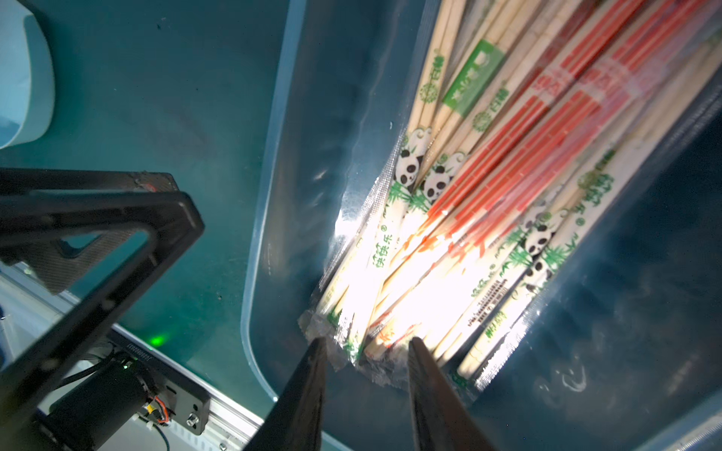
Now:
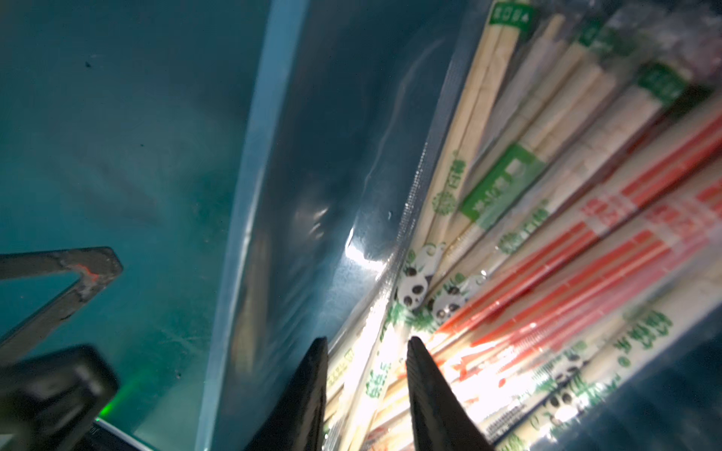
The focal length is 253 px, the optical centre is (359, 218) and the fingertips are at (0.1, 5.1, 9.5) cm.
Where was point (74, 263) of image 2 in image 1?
[145, 183]
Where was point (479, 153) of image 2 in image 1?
[455, 49]
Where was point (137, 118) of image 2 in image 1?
[195, 67]
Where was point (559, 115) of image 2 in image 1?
[512, 11]
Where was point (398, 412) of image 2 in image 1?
[399, 295]
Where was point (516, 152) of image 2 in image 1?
[482, 46]
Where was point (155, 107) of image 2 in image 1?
[209, 56]
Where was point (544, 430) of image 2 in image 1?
[522, 300]
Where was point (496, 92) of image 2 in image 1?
[465, 3]
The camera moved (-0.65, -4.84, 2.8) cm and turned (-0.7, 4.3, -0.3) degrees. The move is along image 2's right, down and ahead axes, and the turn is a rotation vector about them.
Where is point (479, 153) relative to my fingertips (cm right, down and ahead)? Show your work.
Match in image 1: (455, 49)
Lens distortion: small, but non-square pixels can throw off triangulation
Depth: about 8.5 cm
Right of the camera: about 4.0 cm
Down from the camera: about -2.0 cm
From the fingertips = (right, down, depth) - fingertips = (4.0, -2.0, 8.5) - (0.1, 5.1, 9.5) = (3.9, -7.1, -1.0) cm
Between the fingers? no
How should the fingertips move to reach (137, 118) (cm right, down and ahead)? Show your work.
Match in image 1: (195, 67)
Lens distortion: small, but non-square pixels can throw off triangulation
Depth: about 13.2 cm
Right of the camera: about -11.6 cm
Down from the camera: about -4.9 cm
From the fingertips = (right, down, depth) - fingertips = (-11.6, -4.9, 13.2) - (0.1, 5.1, 9.5) = (-11.7, -10.0, 3.7) cm
Between the fingers? no
